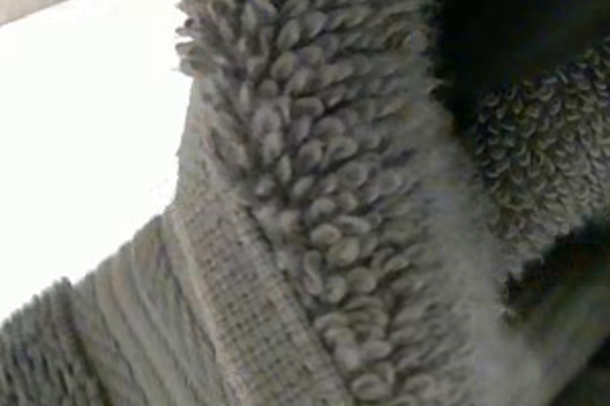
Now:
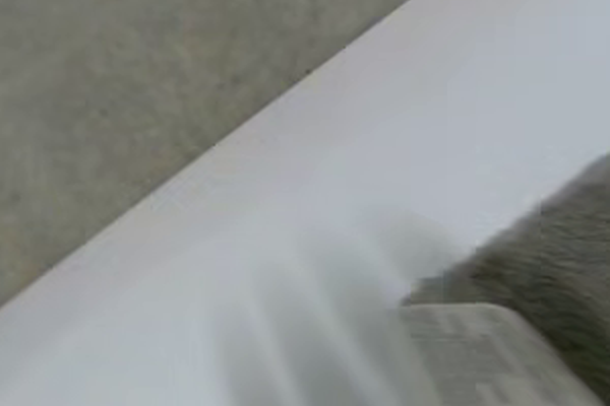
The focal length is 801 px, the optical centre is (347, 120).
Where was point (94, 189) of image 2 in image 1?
out of view
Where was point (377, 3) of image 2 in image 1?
out of view
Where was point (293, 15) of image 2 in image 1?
out of view
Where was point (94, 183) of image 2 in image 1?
out of view
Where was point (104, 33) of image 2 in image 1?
out of view
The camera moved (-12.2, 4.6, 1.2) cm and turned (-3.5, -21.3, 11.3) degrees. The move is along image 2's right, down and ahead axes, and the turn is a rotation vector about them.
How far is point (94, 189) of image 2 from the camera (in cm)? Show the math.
Match in image 1: out of view, so can't triangulate
Depth by eye ≈ 56.7 cm
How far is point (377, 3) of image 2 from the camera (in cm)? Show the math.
Match in image 1: out of view, so can't triangulate
Depth by eye ≈ 59.6 cm
